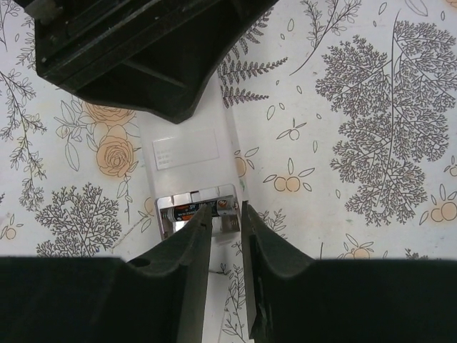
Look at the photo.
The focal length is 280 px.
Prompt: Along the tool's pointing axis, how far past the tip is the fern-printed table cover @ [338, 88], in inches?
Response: That'd be 3.0 inches.

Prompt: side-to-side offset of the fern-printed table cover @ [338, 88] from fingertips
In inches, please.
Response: Close to 2.8 inches right.

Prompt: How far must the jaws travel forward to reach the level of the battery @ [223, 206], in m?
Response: Still 0.011 meters.

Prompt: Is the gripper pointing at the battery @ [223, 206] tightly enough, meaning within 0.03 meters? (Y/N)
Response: Y

